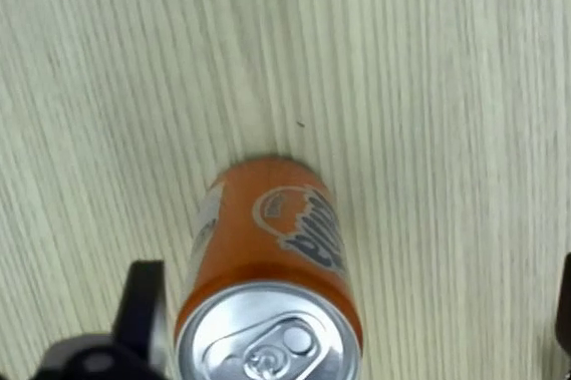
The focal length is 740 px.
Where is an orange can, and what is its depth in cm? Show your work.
Location: (270, 325)
Opposite edges: (189, 277), (355, 307)
Size in pixels = sqrt((355 - 189)**2 + (307 - 277)**2) = 169 px
Actual size ~ 5.0 cm
Depth = focal length * actual size / size in pixels = 740 * 5.0 / 169 = 21.9 cm
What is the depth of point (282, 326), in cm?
20.7
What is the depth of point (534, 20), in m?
0.272
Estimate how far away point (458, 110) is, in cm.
28.7
